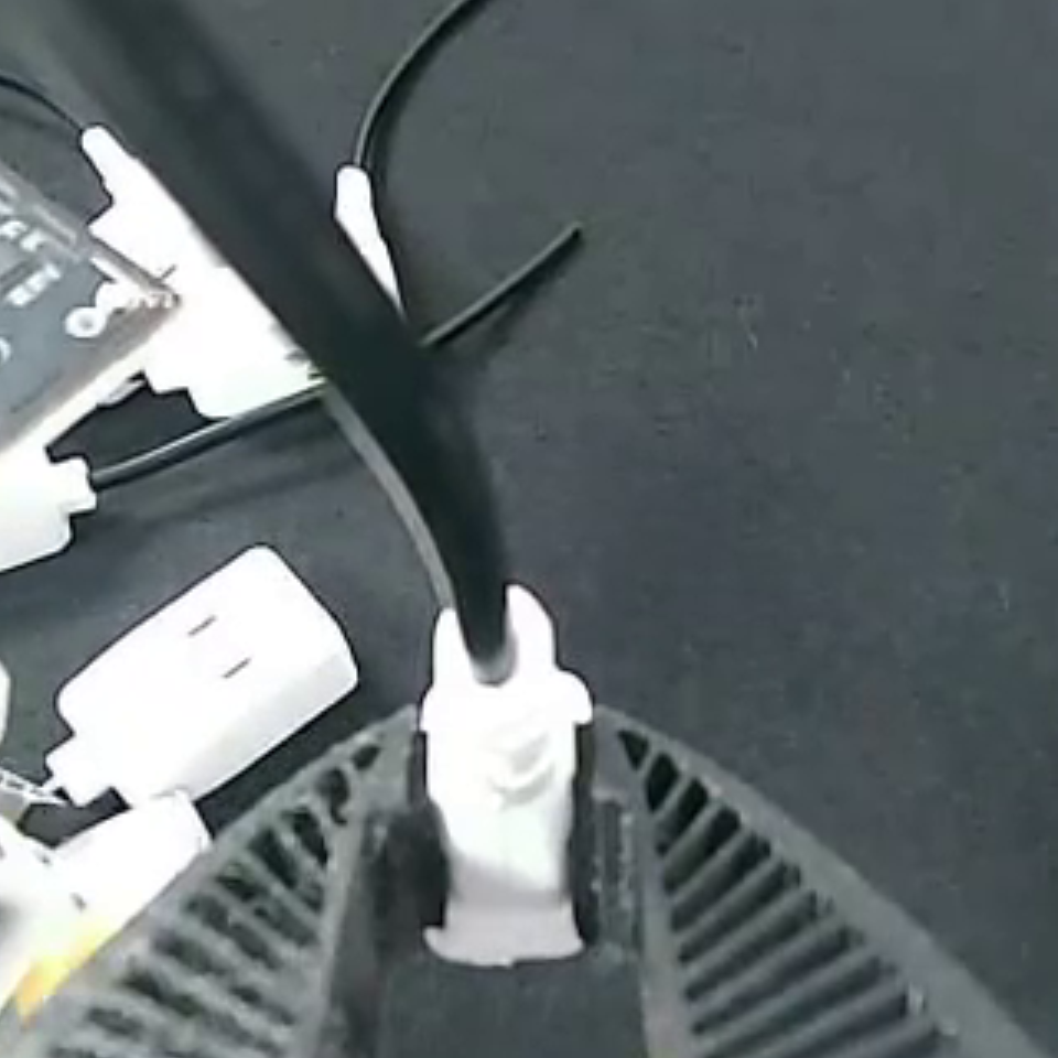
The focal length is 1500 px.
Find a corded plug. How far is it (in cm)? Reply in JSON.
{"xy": [500, 854], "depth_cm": 12.4}
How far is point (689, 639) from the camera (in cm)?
29.3
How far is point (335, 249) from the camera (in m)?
0.07
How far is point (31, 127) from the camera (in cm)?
38.5
